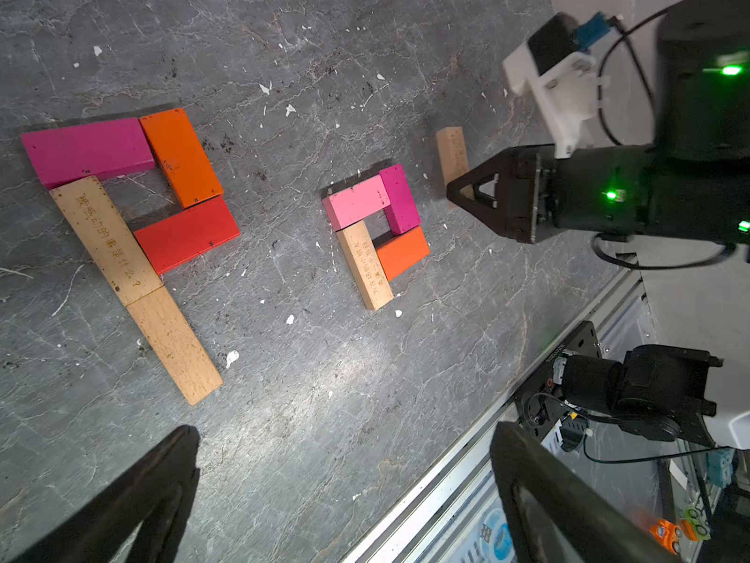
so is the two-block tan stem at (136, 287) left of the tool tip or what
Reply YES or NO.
YES
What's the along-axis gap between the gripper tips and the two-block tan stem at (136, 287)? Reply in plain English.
Projected onto the approach axis, the distance from the fingertips to the two-block tan stem at (136, 287) comes to 4.4 inches.
